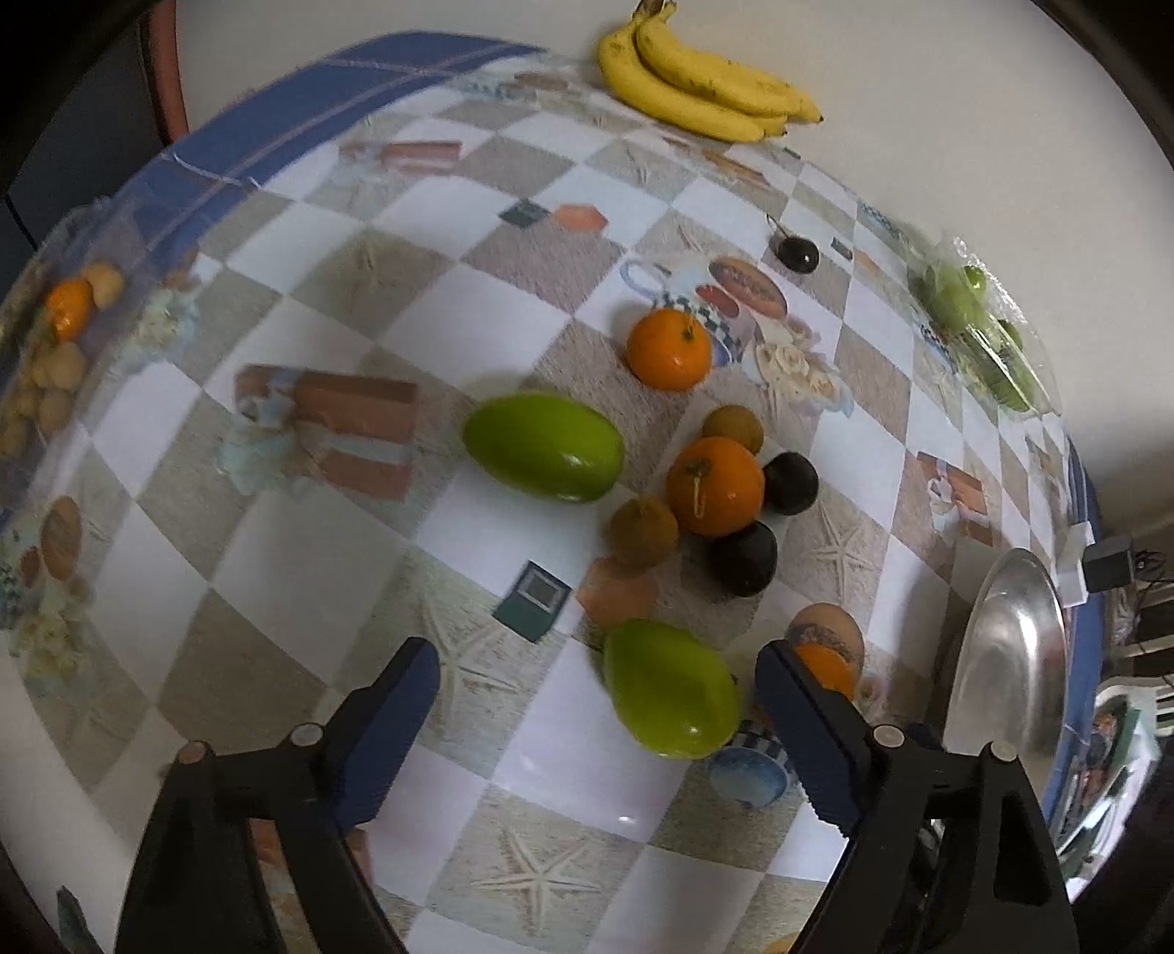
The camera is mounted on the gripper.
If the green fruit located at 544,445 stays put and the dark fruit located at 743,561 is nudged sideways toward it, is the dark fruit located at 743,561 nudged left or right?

Left.

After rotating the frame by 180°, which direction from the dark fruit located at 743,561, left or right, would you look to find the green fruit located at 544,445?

Right.

